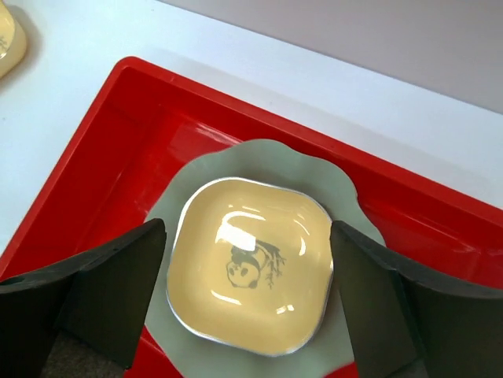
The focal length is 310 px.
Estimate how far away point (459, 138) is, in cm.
32.2
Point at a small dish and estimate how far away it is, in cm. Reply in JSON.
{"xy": [18, 49], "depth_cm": 44.3}
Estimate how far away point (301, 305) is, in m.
0.266
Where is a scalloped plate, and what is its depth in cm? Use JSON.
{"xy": [262, 161], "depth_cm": 29.5}
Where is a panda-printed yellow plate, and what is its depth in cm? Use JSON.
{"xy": [250, 269], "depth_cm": 30.2}
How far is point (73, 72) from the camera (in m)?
0.437
